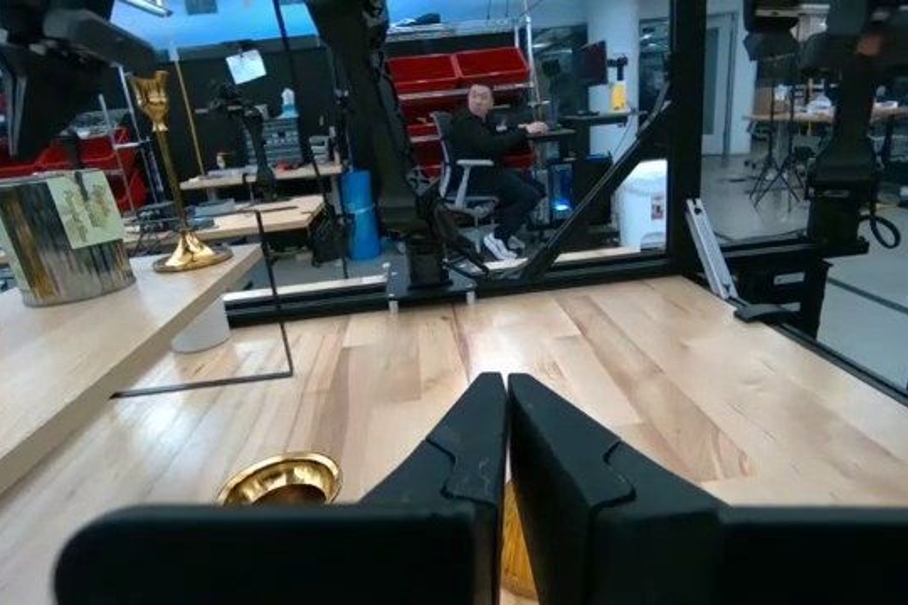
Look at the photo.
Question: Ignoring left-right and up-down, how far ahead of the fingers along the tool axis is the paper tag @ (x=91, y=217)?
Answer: About 29.7 centimetres

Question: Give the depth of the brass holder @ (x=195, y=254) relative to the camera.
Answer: About 47.7 centimetres

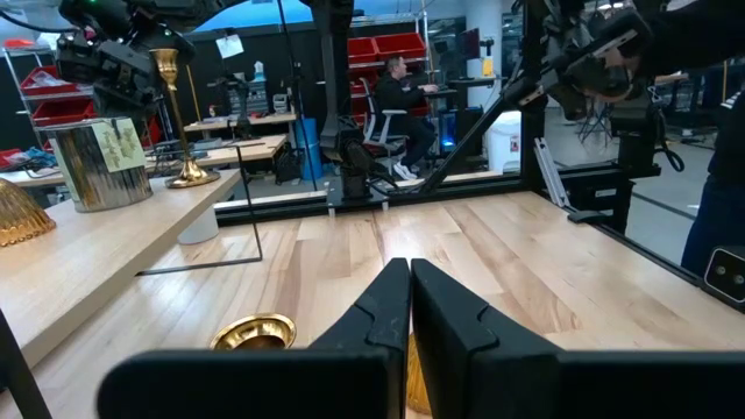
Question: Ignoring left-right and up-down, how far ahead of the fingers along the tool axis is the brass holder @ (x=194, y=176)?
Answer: About 36.7 centimetres

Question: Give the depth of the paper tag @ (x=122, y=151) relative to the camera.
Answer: About 39.8 centimetres

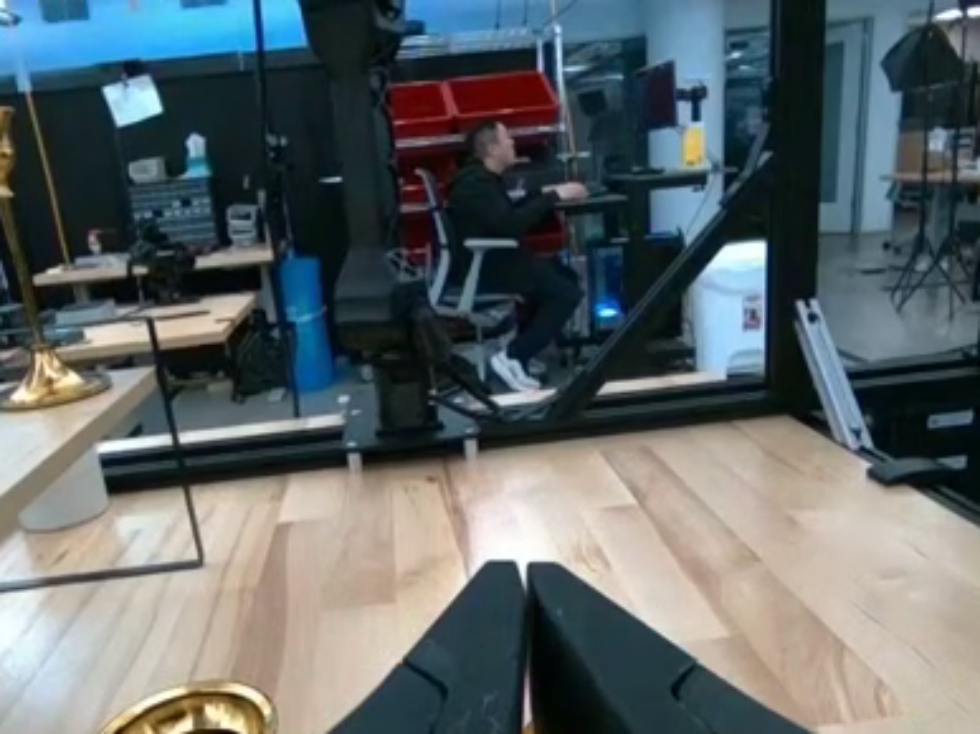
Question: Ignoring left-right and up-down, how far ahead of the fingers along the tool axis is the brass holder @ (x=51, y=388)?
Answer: About 36.2 centimetres

